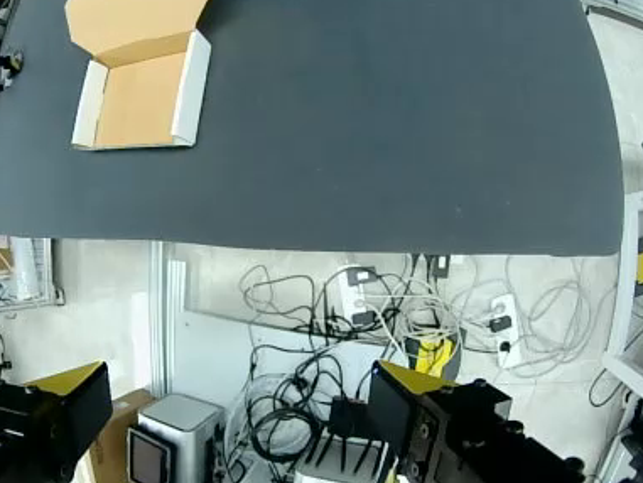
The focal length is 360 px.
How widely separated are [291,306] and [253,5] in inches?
35.67

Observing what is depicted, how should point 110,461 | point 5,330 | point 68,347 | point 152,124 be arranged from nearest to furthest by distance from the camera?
point 152,124
point 110,461
point 68,347
point 5,330

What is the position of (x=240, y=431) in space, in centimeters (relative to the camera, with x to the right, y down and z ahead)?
(-24.3, 63.5, 104.6)

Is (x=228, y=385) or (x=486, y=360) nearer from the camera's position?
(x=486, y=360)

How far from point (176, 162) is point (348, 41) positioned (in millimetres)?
254

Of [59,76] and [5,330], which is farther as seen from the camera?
[5,330]

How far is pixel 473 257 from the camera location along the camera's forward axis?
1.002 metres

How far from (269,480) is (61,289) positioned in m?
1.349

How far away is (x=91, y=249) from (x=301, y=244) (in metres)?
1.415

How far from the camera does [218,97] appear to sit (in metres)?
0.393

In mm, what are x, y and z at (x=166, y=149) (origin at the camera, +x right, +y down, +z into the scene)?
(-193, -119, 410)

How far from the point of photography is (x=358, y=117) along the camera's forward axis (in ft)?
1.163

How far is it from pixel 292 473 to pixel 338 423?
0.803 ft

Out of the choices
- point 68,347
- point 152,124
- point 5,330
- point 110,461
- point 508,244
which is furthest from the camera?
point 5,330

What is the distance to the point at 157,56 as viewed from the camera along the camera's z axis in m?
0.416

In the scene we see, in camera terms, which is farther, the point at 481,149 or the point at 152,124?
the point at 152,124

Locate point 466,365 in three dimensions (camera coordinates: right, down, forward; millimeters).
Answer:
(470, 375, 1006)

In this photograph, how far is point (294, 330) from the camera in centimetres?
108.5

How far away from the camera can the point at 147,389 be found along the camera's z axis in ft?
4.211

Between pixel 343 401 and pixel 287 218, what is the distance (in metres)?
0.817

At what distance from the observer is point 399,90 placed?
34.4 centimetres

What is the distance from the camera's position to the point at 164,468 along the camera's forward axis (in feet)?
2.891

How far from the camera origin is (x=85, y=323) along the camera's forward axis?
4.543ft
